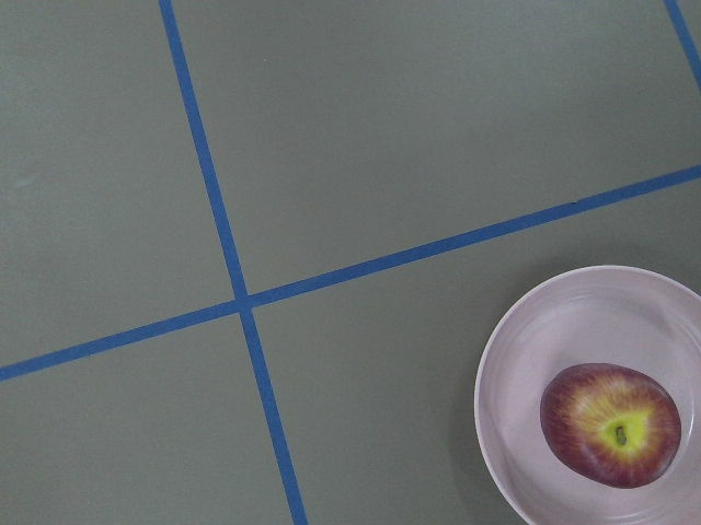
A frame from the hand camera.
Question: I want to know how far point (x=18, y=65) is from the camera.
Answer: I'd estimate 42.6 centimetres.

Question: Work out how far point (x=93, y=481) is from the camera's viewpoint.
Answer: Depth: 38.1 centimetres.

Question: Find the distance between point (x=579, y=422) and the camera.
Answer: 32.7 centimetres, roughly.

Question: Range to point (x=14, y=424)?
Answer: The camera is 38.7 centimetres from point (x=14, y=424).

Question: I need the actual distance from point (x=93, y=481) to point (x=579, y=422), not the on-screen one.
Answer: roughly 35.1 centimetres

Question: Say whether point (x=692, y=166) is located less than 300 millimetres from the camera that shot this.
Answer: nope

